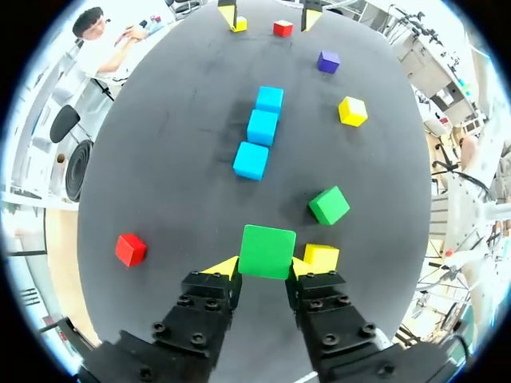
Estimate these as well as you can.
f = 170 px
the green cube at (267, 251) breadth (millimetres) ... 32
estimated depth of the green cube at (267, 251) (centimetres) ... 10.0
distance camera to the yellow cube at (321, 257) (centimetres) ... 15.9
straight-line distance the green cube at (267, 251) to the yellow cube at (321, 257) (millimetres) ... 88
